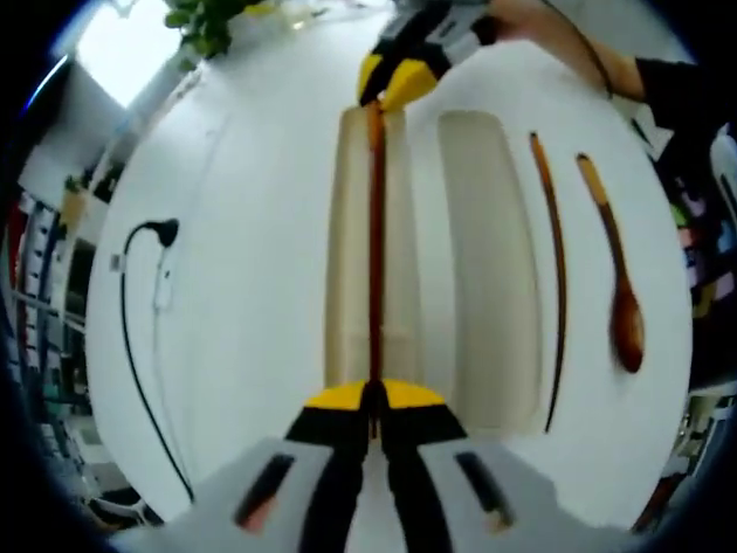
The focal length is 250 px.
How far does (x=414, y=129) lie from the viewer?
18.0 centimetres

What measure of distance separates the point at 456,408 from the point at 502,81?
0.318 m

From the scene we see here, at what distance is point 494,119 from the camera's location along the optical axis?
6.49 inches

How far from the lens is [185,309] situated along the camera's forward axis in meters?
0.193

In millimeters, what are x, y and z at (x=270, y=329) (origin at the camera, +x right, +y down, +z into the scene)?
(-71, 38, 165)

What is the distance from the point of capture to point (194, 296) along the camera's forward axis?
0.631ft

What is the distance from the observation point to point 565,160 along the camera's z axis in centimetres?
14.2

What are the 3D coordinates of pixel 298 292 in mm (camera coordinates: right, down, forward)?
(-49, 11, 166)

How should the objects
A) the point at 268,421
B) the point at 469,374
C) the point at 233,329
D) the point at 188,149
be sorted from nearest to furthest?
the point at 469,374 → the point at 268,421 → the point at 233,329 → the point at 188,149

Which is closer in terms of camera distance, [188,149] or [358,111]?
[358,111]

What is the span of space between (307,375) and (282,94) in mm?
332

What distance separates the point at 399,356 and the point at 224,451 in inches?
7.37

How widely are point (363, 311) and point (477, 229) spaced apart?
9.1 cm

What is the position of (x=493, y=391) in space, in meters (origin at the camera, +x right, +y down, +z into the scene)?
(0.074, 0.069, 0.121)

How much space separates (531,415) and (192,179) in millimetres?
423

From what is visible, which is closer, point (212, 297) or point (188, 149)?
point (212, 297)

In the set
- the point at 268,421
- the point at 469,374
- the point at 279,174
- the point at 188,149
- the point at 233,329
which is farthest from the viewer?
the point at 188,149

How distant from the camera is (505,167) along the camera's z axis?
0.152m

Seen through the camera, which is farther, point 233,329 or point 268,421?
point 233,329

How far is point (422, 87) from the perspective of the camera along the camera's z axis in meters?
0.133

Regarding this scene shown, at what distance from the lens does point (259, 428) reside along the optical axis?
0.149 meters

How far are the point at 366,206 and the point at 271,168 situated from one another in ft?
0.371

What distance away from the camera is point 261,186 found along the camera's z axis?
202 mm
